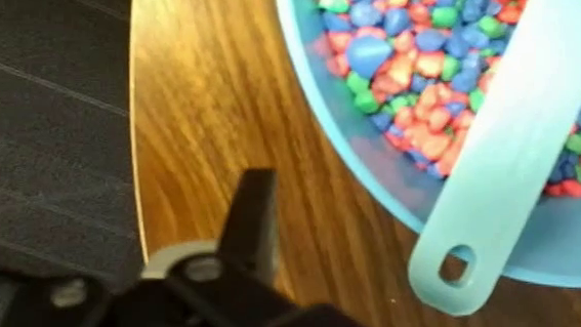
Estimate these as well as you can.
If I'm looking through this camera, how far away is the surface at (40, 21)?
approx. 119.5cm
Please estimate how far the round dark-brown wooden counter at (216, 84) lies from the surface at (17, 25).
approx. 105.8cm
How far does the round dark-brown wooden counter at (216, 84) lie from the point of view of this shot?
approx. 23.1cm
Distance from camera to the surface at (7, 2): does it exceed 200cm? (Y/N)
N
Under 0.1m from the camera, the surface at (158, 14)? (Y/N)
N
